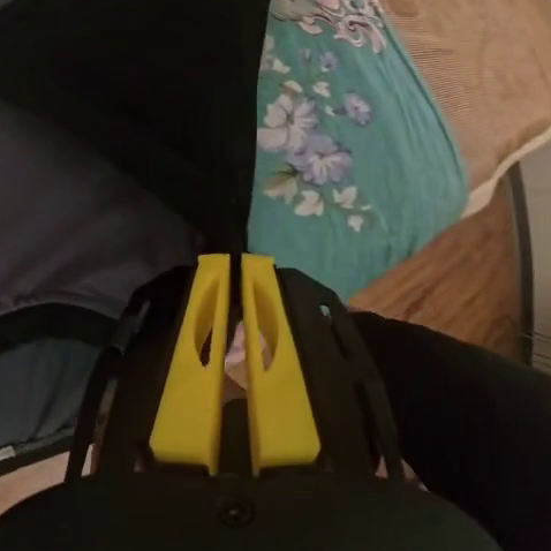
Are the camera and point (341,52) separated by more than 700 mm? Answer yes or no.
no
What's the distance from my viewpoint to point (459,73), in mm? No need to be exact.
430 mm
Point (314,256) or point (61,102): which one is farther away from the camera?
point (314,256)
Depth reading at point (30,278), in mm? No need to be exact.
218 mm
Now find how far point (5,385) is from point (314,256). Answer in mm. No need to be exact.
325 mm
